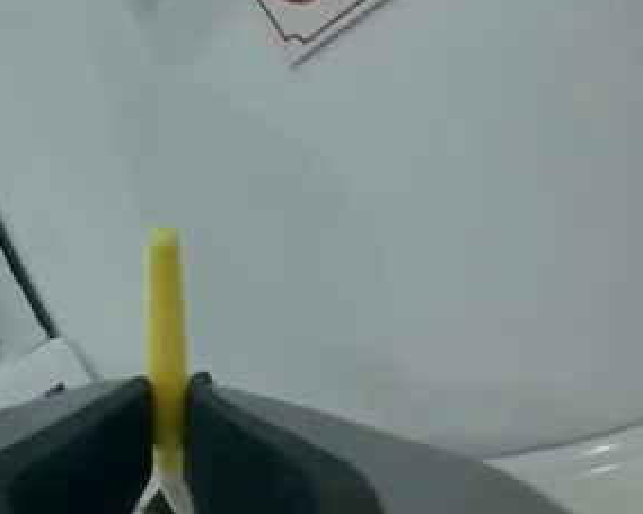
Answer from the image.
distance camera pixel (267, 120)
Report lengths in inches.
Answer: Roughly 10.4 in.
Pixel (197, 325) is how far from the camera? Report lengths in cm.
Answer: 38.1 cm.
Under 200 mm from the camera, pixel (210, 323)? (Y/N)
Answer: N.
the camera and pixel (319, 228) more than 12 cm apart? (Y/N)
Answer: Y.
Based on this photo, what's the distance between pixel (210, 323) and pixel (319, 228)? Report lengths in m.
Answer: Around 0.177 m.
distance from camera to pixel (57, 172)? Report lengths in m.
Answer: Close to 0.374 m.
